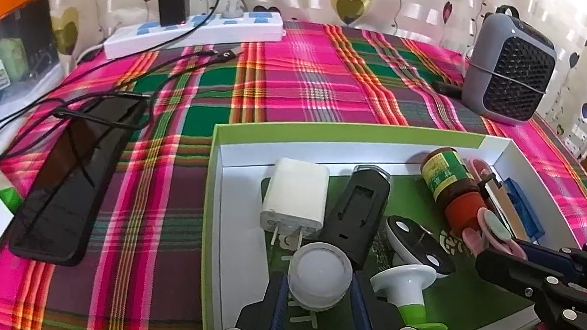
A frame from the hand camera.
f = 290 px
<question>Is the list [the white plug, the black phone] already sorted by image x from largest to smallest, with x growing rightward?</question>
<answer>yes</answer>
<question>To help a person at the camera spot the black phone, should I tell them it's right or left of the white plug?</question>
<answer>left</answer>
